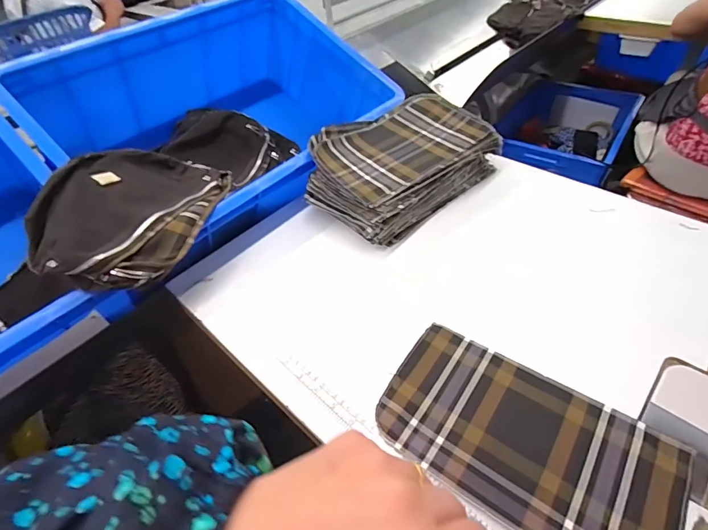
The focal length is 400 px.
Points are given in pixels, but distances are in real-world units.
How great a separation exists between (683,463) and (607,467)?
62mm

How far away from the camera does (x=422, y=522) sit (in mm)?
163

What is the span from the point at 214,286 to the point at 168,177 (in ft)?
0.611

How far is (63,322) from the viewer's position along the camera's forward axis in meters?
0.448

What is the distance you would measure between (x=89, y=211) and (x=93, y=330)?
5.70 inches

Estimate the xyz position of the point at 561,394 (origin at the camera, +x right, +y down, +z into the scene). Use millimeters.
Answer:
(200, 126, 383)

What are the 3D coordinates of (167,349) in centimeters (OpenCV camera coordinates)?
(-40.5, 18.4, 86.2)

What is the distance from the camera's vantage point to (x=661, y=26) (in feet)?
3.336

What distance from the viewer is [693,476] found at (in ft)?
1.064

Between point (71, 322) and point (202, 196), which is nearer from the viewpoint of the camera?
point (71, 322)

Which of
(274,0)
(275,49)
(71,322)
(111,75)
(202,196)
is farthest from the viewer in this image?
(275,49)

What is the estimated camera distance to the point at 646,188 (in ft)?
3.260

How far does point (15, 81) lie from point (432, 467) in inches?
28.07

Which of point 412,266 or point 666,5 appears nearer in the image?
point 412,266

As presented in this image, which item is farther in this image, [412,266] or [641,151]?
[641,151]

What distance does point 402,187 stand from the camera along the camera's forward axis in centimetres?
53.3

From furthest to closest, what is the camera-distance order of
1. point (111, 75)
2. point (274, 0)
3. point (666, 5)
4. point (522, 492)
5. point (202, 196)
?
point (666, 5) → point (274, 0) → point (111, 75) → point (202, 196) → point (522, 492)

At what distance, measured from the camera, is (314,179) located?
0.579 meters

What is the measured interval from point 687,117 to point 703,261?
0.572 m

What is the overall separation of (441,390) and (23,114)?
64.5cm

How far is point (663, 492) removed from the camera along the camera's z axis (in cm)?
31.8

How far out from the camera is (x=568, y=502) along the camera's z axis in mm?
322

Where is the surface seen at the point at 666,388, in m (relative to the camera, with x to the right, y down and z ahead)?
(0.295, 0.117, 0.375)
